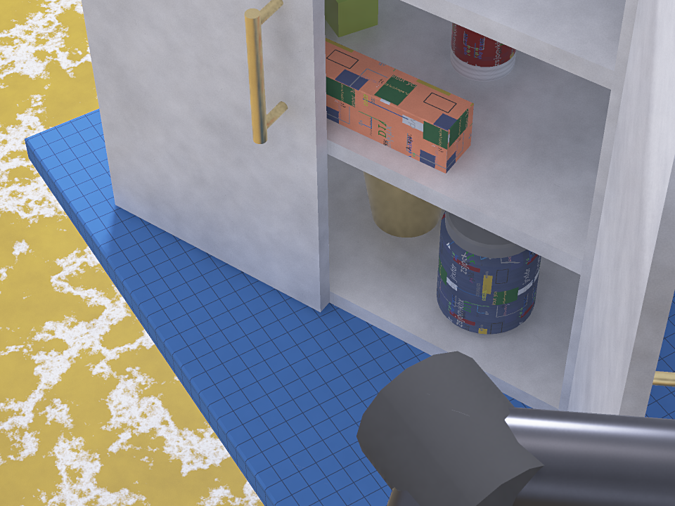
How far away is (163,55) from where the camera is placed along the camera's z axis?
122.4 centimetres

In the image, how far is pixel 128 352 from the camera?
7.177 ft

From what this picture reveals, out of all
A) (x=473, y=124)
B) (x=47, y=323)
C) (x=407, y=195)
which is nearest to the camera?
(x=473, y=124)

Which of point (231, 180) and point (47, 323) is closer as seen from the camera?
point (231, 180)

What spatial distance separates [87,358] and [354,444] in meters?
1.00

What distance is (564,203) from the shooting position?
45.38 inches

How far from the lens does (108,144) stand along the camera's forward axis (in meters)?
1.36

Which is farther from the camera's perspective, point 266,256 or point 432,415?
point 266,256

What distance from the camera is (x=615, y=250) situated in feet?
3.13

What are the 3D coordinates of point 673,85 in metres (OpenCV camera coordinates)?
(0.156, -0.078, 0.736)

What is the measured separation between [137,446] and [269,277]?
2.633 feet

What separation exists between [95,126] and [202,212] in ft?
0.67

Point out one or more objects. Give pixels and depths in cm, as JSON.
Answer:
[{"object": "jar", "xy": [484, 277], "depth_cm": 124.1}]

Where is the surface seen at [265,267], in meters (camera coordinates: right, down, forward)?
(-0.061, 0.012, 1.338)

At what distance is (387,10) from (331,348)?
0.28m

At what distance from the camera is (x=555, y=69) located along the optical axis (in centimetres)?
124.8

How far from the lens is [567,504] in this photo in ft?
2.22

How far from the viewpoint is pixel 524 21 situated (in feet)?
3.33
